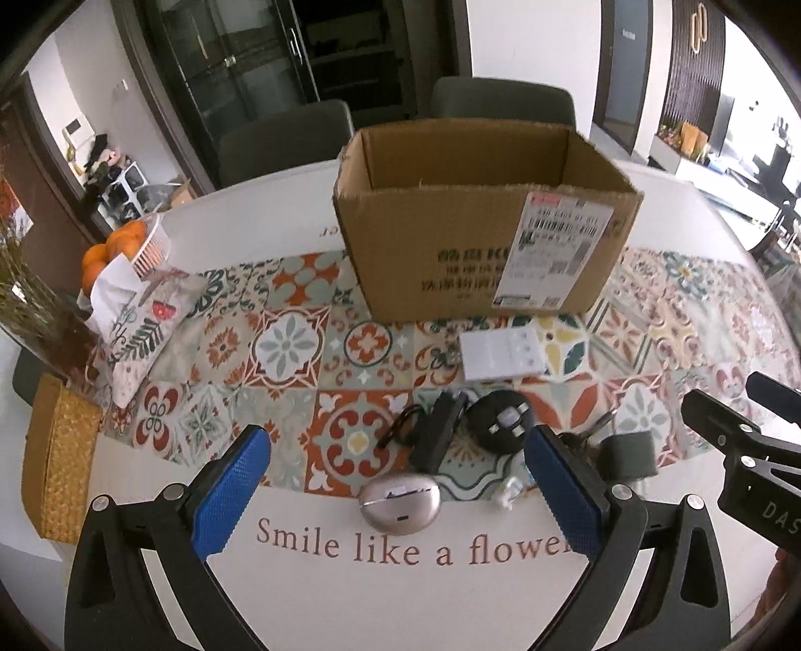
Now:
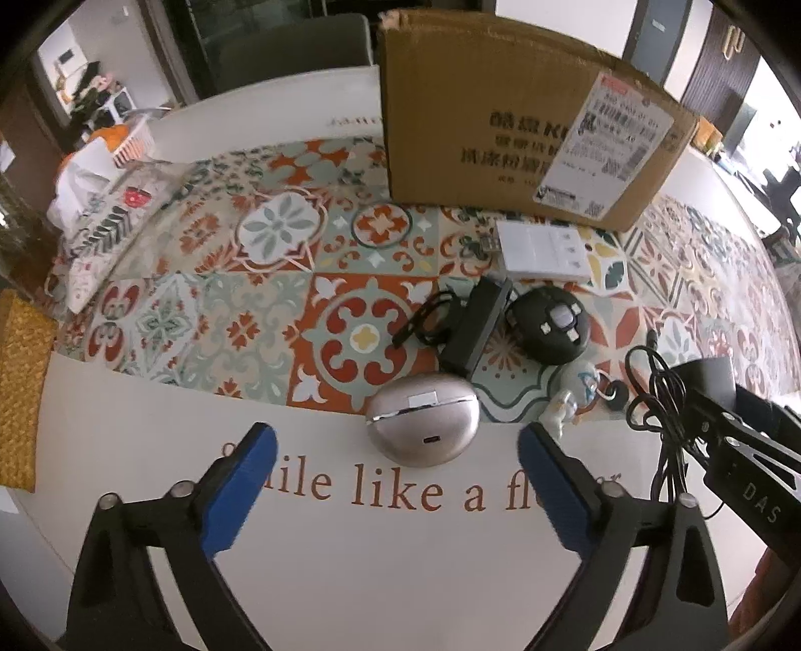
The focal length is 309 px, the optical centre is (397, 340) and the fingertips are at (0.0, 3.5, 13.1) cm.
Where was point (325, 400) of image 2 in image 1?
[332, 488]
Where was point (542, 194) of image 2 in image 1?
[499, 301]
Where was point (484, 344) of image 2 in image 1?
[445, 445]
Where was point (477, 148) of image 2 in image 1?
[433, 279]
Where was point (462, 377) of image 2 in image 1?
[426, 473]
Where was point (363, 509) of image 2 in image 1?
[362, 564]
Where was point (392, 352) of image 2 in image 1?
[379, 452]
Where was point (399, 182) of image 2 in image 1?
[376, 309]
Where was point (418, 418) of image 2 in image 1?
[394, 503]
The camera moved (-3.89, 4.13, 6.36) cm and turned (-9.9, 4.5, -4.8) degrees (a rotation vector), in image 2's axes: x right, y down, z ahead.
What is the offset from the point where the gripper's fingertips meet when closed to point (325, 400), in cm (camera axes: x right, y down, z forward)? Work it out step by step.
Same point in image 1: (332, 488)
Lens distortion: too large to triangulate
Depth: about 18.8 cm
Right of the camera: about -4.5 cm
Down from the camera: about 3.8 cm
Offset = (right, down, depth) - fingertips = (-4.5, 3.8, 18.8) - (0.0, 3.5, 13.1) = (-4.5, 0.3, 5.7) cm
Is that point where the fingertips would close? no
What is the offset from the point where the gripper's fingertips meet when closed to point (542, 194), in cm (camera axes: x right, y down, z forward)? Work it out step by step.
Same point in image 1: (499, 301)
Lens distortion: too large to triangulate
Depth: about 20.7 cm
Right of the camera: about 11.7 cm
Down from the camera: about -11.8 cm
Offset = (right, down, depth) - fingertips = (11.7, -11.8, 20.7) - (0.0, 3.5, 13.1) = (11.7, -15.3, 7.6) cm
Is that point where the fingertips would close? no
